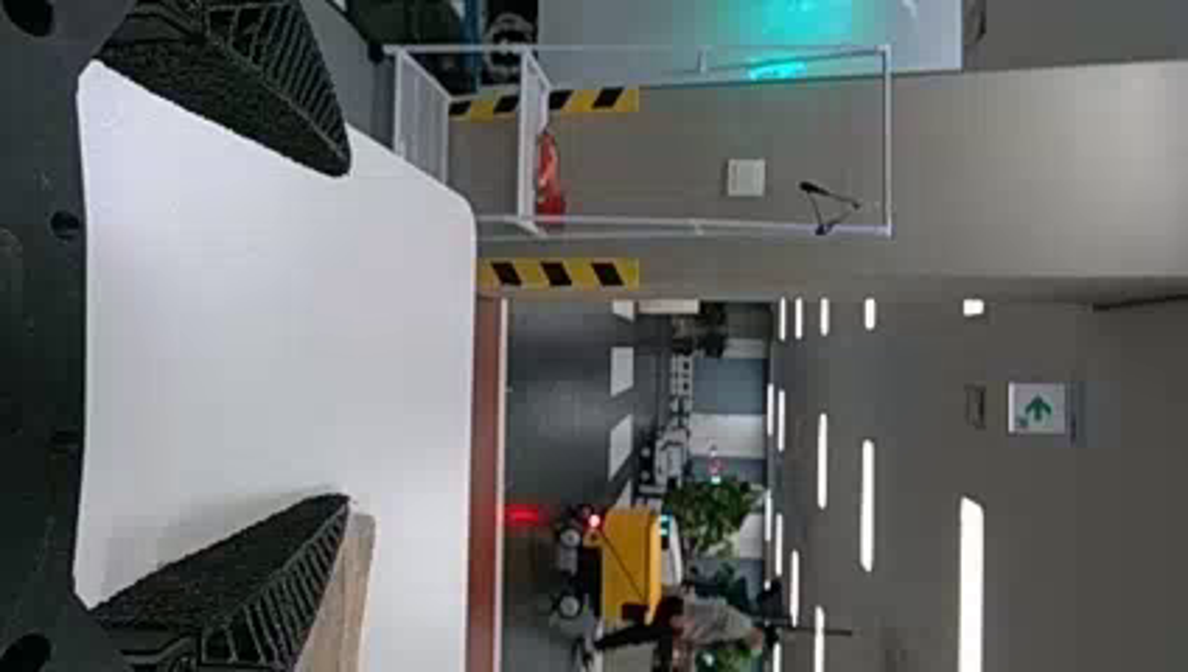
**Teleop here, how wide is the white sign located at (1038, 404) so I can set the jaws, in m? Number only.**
0.237

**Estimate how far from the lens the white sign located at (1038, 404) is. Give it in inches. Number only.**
107.7

